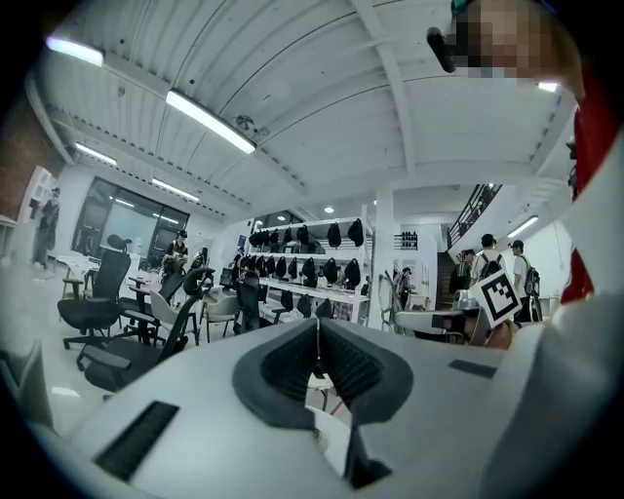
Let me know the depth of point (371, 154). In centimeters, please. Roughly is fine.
approx. 180 cm

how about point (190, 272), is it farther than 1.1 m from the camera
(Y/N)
N

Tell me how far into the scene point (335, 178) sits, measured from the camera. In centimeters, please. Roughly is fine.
approx. 246 cm

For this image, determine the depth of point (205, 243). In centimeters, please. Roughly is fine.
approx. 409 cm

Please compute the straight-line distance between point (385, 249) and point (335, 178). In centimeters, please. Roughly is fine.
approx. 152 cm

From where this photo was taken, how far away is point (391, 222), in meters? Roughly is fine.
approx. 1.86 m

